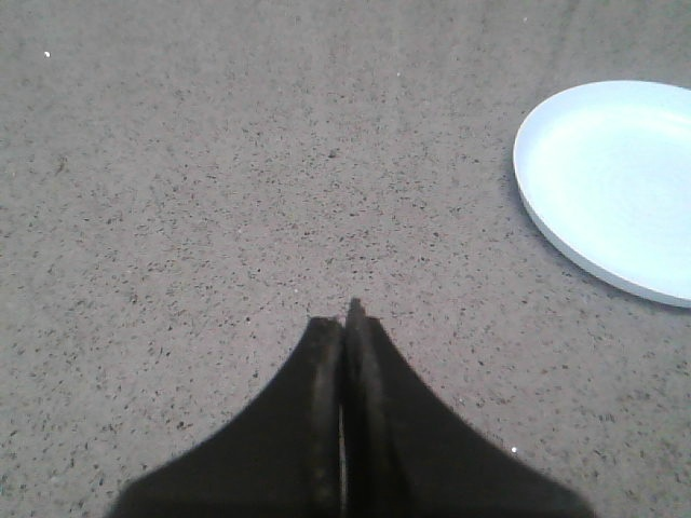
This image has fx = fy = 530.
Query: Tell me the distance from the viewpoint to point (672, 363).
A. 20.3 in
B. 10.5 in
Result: B. 10.5 in
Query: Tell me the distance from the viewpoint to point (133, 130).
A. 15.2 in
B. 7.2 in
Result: A. 15.2 in
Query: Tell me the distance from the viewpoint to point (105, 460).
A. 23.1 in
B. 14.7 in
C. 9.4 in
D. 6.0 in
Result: C. 9.4 in
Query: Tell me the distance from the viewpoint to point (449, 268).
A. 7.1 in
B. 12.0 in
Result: B. 12.0 in
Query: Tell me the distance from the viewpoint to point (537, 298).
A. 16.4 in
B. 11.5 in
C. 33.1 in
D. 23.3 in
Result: B. 11.5 in
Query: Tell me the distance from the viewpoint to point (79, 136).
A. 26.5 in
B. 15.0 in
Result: B. 15.0 in
